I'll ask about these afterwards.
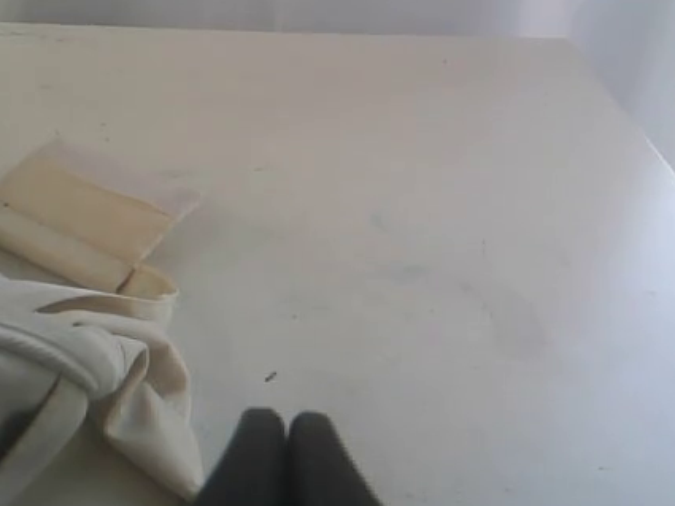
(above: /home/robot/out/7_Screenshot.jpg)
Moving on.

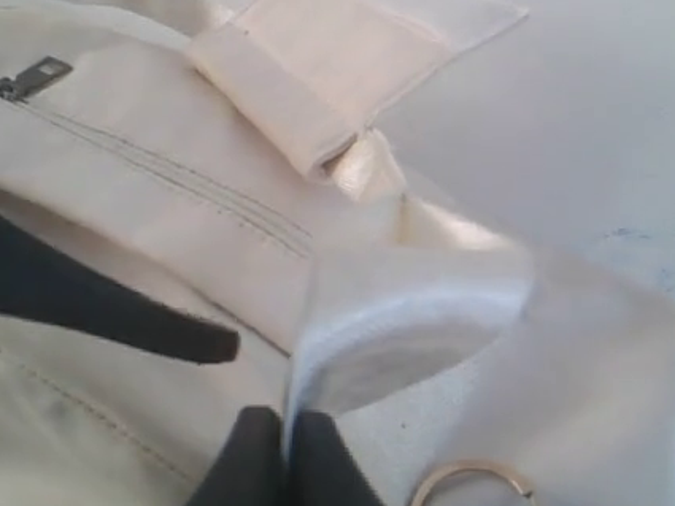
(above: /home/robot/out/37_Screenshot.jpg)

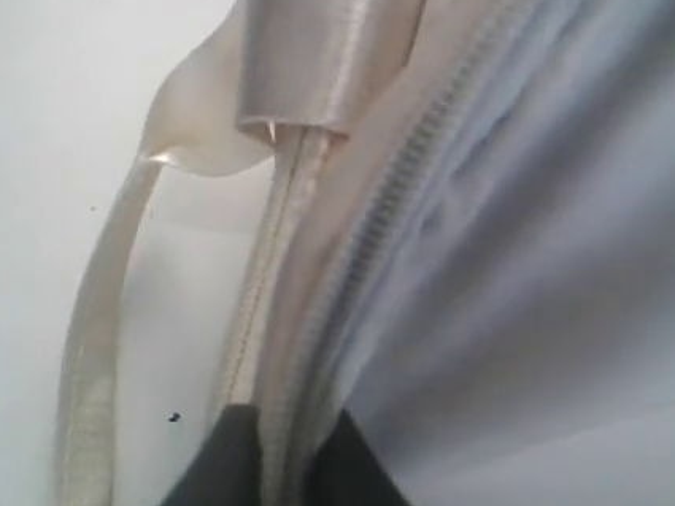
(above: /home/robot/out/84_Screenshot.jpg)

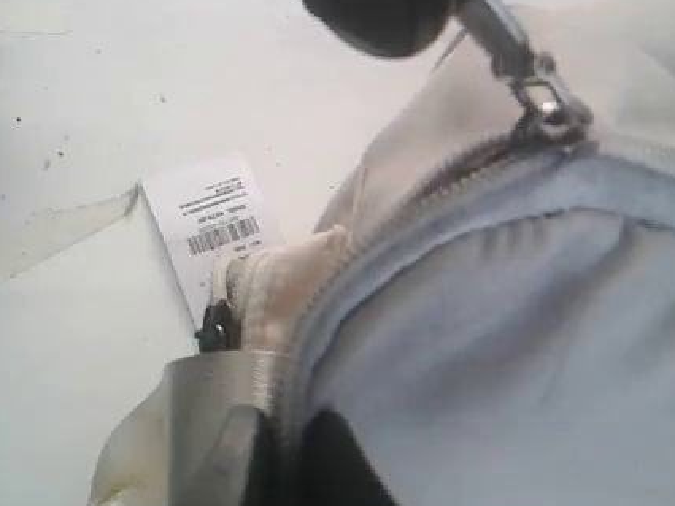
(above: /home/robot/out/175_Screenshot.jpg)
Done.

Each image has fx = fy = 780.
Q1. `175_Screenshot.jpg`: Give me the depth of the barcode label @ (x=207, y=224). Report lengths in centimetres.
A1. About 33 cm from the camera.

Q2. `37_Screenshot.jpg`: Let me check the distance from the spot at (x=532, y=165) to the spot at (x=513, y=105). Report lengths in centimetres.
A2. Roughly 3 cm in a straight line.

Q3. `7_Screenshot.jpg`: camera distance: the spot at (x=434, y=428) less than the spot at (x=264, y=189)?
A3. yes

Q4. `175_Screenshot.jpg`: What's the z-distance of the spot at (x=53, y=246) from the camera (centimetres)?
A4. Roughly 32 cm from the viewpoint.

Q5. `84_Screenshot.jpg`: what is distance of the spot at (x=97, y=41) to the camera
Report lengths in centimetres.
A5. Somewhere near 25 cm.

